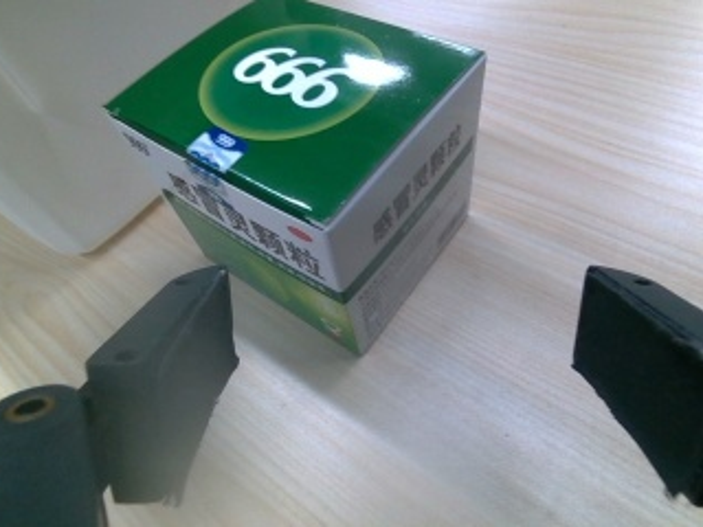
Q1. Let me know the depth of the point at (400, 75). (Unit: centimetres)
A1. approximately 13.1 centimetres

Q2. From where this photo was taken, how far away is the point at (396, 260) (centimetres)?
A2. approximately 15.0 centimetres

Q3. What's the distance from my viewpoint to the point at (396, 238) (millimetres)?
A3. approximately 142 millimetres

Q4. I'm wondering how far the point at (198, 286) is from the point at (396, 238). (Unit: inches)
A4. approximately 2.7 inches

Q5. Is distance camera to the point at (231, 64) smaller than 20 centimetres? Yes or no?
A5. yes

